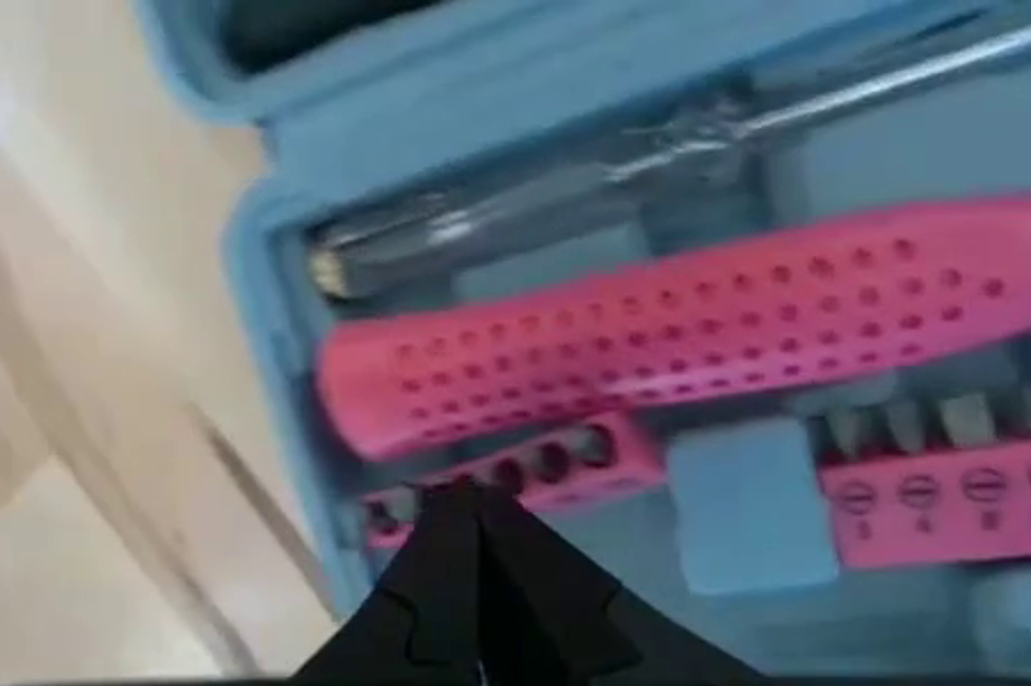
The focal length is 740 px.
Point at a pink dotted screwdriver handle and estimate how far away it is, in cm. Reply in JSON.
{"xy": [712, 321], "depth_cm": 9.8}
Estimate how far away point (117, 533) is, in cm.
18.5
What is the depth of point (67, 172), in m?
0.163
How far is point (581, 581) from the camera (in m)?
0.075
